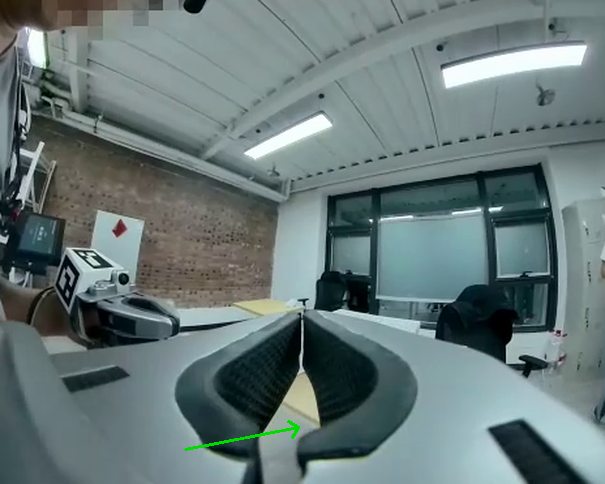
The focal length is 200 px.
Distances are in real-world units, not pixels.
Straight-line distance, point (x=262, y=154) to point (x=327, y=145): 96 centimetres.
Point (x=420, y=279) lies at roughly 265 centimetres from the camera.
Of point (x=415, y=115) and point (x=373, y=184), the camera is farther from point (x=373, y=184).
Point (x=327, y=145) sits 257 centimetres from the camera.
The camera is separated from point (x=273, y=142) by 198 centimetres.
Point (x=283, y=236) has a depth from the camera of 407 centimetres.
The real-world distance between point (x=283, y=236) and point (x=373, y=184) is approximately 203 centimetres.
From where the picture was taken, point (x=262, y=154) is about 222 centimetres away.
